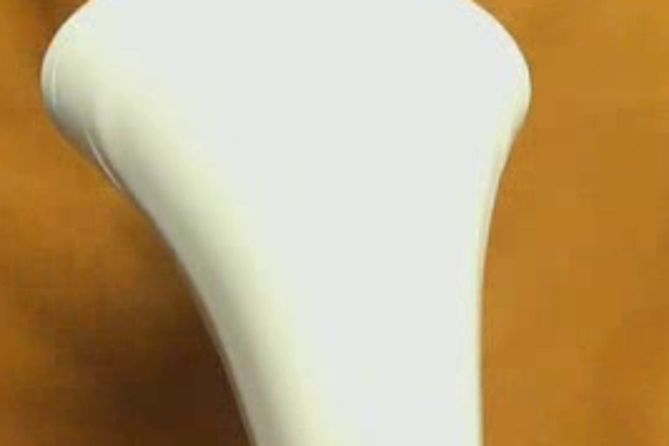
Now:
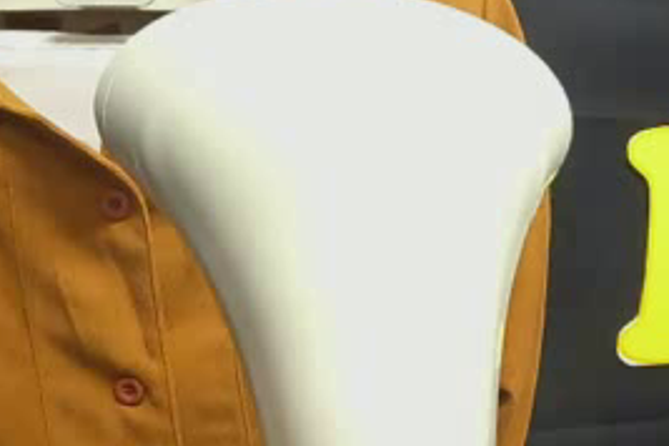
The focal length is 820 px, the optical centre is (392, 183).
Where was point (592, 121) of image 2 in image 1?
out of view
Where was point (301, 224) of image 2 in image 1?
moved
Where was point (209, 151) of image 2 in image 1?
moved
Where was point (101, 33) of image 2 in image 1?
out of view
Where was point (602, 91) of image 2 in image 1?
out of view
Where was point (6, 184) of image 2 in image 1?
out of view
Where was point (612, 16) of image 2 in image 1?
out of view
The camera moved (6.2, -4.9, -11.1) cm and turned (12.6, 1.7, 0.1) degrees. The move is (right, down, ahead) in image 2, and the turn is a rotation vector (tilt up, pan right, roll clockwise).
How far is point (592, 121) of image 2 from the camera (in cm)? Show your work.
Same point in image 1: out of view, so can't triangulate
Estimated depth ≈ 87.2 cm
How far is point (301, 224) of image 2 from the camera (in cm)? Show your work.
Same point in image 1: it moved, so can't triangulate
Estimated depth ≈ 12.4 cm
